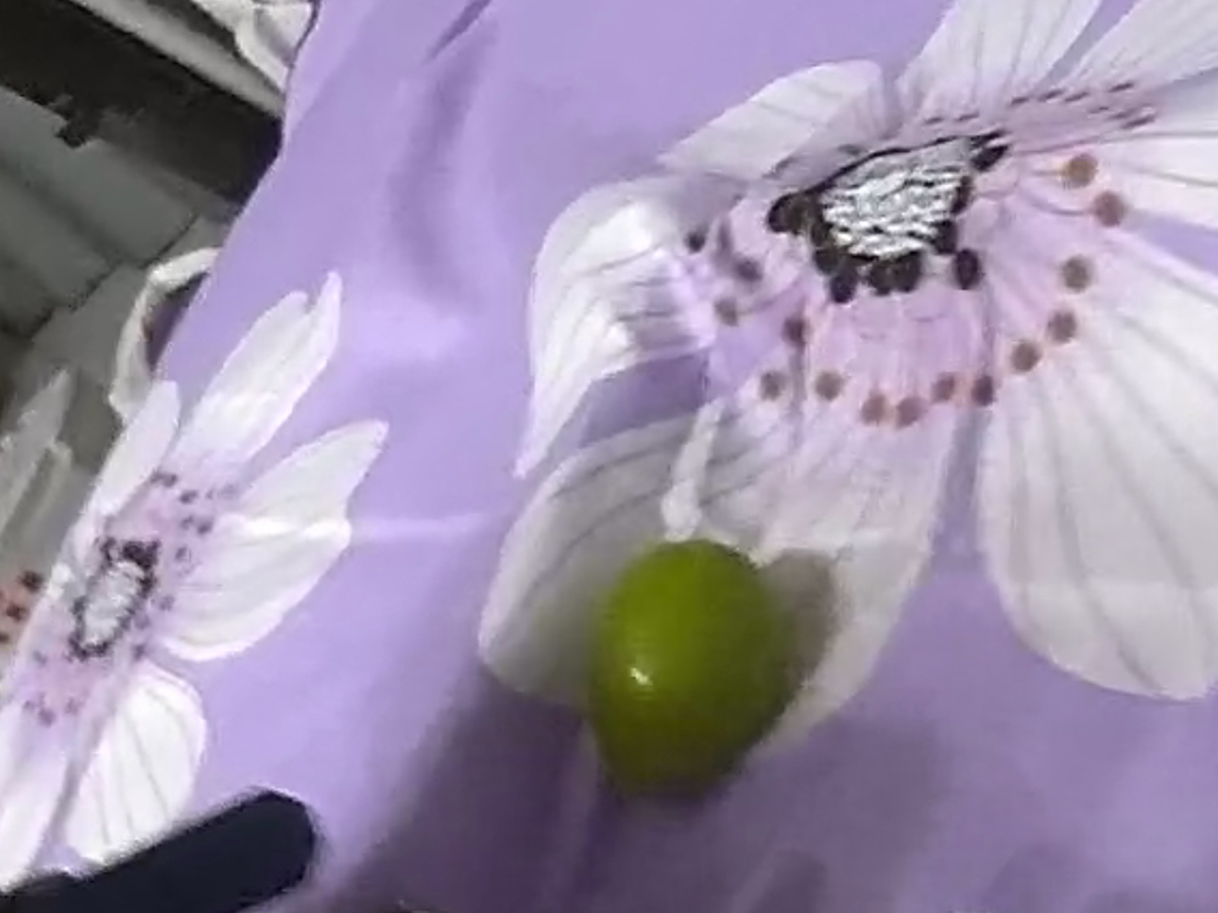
**Question:** How far back from the lens is the green lime-like fruit seen at (699,664)?
**Answer:** 228 millimeters.

**Question:** Across, is the green lime-like fruit seen at (699,664) bigger than 50 millimeters?
**Answer:** No.

